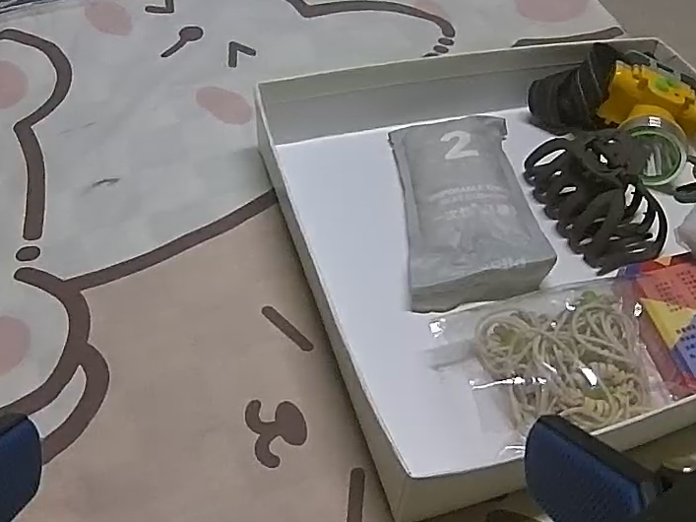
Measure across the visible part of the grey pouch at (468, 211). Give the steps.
Actual size ≈ 7.2 cm
Opposite edges: (406, 222), (527, 201)
Size in the image = √((527 − 406)² + (222 − 201)²) = 123 px
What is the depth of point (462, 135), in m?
0.450
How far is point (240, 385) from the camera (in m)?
0.357
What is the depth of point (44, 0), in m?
0.555
